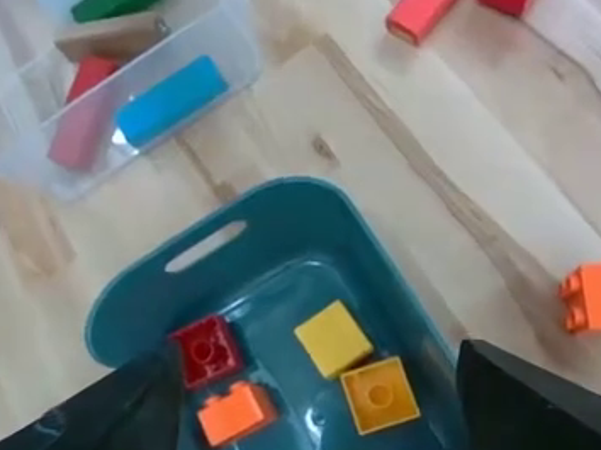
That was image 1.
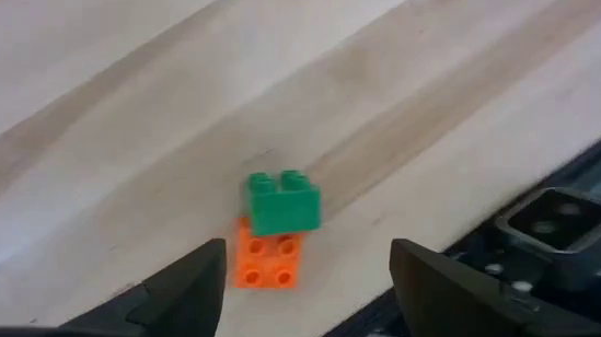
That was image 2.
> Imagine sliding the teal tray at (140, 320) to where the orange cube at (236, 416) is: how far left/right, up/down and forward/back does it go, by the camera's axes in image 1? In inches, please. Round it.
right 2 inches / down 2 inches / back 0 inches
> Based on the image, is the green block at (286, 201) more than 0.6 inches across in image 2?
yes
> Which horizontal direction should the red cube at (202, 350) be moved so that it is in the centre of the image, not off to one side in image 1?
right
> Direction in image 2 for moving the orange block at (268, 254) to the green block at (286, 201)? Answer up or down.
up
